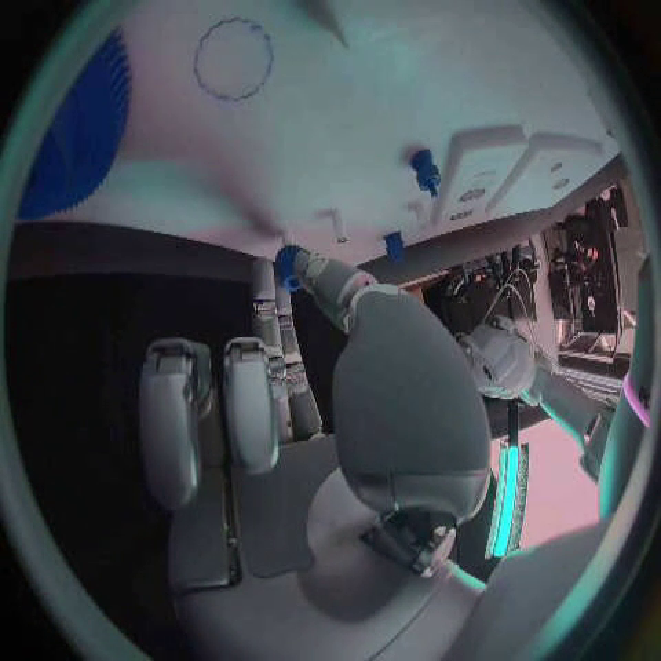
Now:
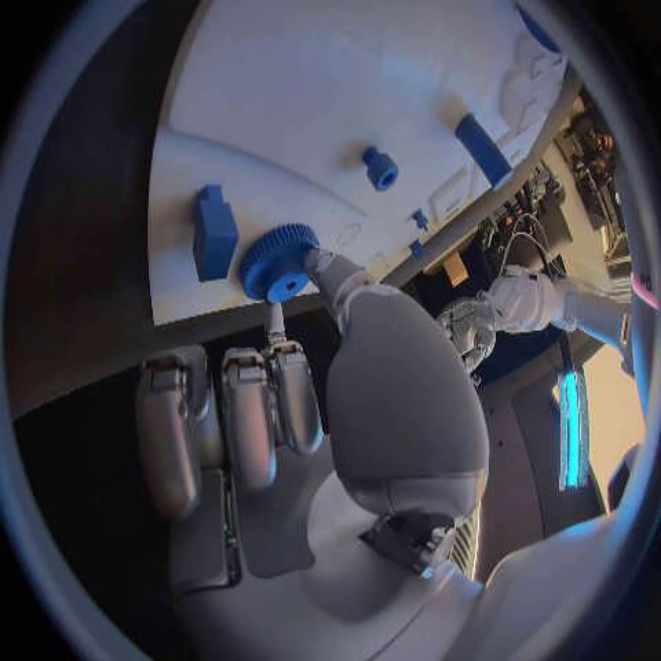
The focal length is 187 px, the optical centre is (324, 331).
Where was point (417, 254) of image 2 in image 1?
[395, 254]
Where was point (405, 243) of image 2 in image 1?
[382, 224]
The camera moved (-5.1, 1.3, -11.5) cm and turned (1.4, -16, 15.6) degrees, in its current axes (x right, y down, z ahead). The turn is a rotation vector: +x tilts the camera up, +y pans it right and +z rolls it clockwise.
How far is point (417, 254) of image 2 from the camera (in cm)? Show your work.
Same point in image 1: (395, 254)
Lens distortion: too large to triangulate
Depth: about 29.0 cm
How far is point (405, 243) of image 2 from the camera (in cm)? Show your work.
Same point in image 1: (382, 224)
Lens distortion: too large to triangulate
Depth: about 26.7 cm
